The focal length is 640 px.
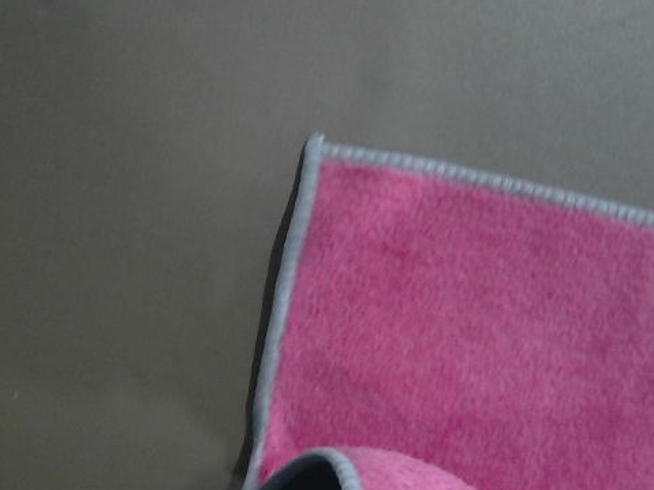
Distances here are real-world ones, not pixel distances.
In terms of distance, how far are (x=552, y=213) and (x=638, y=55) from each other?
0.070 m

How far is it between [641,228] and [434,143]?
0.276ft

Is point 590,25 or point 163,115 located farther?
point 590,25

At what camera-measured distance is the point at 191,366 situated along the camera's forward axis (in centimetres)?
21.4

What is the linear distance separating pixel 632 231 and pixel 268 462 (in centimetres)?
15.7

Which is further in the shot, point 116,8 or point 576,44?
point 576,44

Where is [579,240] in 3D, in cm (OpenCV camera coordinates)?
(9.2, -0.1, 23.7)

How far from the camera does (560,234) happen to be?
0.772 ft

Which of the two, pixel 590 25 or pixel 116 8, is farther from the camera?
pixel 590 25

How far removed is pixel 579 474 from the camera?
9.14 inches

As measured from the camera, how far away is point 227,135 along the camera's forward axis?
0.722 feet

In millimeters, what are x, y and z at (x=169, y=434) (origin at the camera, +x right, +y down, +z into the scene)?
(-53, 64, 212)

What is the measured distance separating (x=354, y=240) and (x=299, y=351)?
4.3cm

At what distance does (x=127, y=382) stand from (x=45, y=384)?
0.026 metres

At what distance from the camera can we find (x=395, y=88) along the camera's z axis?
23.0 centimetres

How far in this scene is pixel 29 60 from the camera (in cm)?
21.0

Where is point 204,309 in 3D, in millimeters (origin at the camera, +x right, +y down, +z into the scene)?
(-42, 22, 216)

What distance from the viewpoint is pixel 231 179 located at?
0.219 metres

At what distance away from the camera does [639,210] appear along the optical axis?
0.241 meters

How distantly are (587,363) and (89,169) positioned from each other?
0.622ft

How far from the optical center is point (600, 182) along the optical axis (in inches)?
9.46
